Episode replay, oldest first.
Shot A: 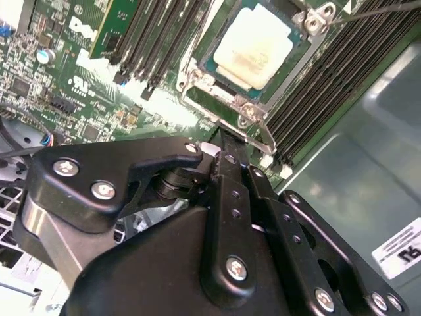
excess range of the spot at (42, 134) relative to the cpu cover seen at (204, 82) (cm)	3.5
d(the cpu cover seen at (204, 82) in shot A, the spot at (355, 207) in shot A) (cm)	12.8
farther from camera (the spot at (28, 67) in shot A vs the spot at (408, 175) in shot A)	spot at (28, 67) in shot A
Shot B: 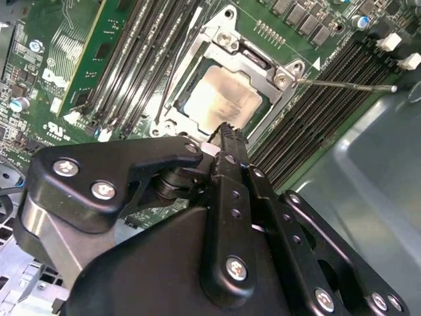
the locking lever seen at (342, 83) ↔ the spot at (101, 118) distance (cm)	16.6
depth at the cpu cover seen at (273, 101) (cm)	17.8
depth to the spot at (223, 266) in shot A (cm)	6.1
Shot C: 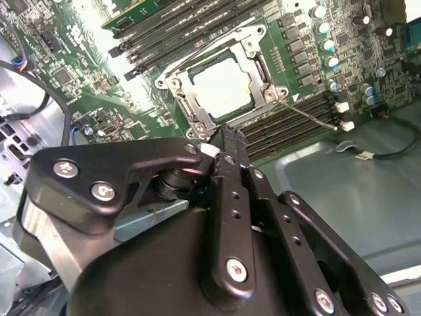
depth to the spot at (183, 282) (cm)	6.1
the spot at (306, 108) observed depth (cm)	23.9
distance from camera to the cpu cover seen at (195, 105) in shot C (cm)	23.3
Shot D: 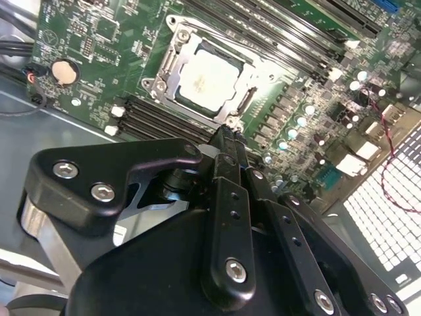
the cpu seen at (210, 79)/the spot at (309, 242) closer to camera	spot at (309, 242)
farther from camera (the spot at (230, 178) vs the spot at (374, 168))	spot at (374, 168)
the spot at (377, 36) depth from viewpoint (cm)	20.9
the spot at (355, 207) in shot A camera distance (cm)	15.8
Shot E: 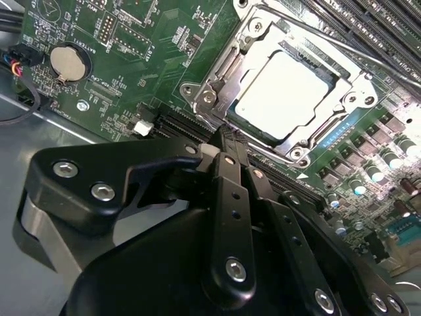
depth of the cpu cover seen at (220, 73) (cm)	14.6
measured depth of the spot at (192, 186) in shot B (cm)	11.3
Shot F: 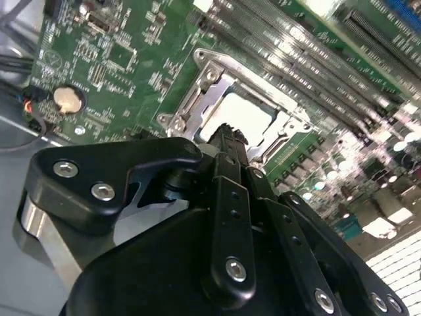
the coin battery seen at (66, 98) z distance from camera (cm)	18.8
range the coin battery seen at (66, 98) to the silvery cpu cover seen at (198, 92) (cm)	9.6
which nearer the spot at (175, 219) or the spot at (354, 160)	spot at (175, 219)
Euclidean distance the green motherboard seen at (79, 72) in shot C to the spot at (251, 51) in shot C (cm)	14.9
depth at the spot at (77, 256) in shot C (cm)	6.2
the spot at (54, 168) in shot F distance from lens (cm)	6.9
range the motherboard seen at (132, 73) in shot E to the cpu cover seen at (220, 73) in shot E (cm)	5.3
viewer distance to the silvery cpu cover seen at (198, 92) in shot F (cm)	18.1
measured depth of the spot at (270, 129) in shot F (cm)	19.3
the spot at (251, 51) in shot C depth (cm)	21.2
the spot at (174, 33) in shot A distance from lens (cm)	17.4
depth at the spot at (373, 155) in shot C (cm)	21.1
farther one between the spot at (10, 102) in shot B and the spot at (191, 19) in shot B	spot at (10, 102) in shot B
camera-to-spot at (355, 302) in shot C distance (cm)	7.9
